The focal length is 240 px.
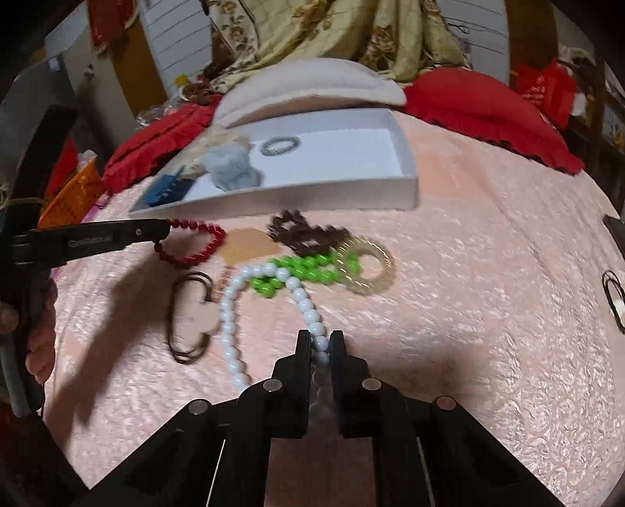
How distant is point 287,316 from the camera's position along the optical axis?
0.150 m

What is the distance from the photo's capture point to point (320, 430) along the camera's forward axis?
0.347ft

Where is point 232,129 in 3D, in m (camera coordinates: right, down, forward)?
(-0.142, -0.255, 0.342)

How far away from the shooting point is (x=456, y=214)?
0.175 metres

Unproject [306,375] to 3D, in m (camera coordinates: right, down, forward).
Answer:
(-0.003, 0.037, 0.085)

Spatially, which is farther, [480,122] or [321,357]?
[480,122]

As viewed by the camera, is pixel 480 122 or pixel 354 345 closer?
pixel 354 345

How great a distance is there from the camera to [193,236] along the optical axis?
22.1 centimetres

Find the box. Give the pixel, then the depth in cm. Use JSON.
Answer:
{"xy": [406, 195], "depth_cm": 17.7}

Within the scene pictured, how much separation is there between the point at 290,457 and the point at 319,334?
7.2 cm

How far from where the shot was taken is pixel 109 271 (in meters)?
0.226

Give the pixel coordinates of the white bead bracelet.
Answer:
(231, 343)

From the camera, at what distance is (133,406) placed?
0.123 m

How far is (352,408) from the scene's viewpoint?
72 millimetres

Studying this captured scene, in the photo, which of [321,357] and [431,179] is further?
[431,179]

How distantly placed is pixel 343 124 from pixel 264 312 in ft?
1.011

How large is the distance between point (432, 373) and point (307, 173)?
0.225 m

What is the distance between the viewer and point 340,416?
0.070 m

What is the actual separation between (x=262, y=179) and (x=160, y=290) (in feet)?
0.537
